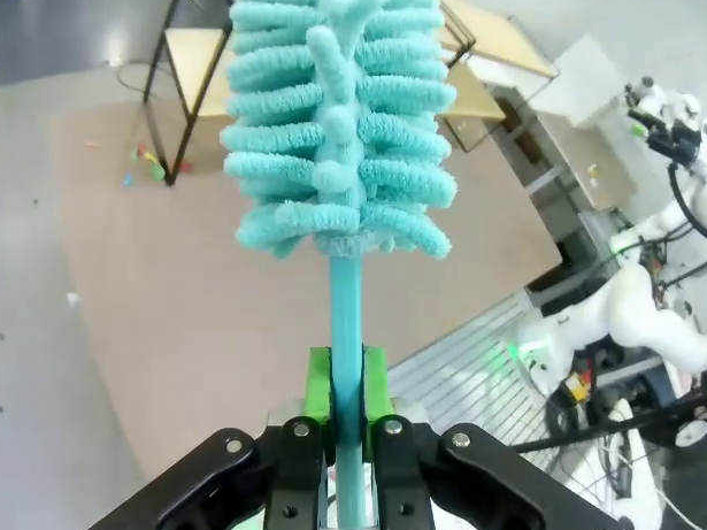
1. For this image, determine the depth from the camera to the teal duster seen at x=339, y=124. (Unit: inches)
Approx. 3.8 inches
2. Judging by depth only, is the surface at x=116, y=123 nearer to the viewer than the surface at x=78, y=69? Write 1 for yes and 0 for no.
1
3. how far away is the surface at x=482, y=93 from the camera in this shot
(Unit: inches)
Approx. 36.7 inches
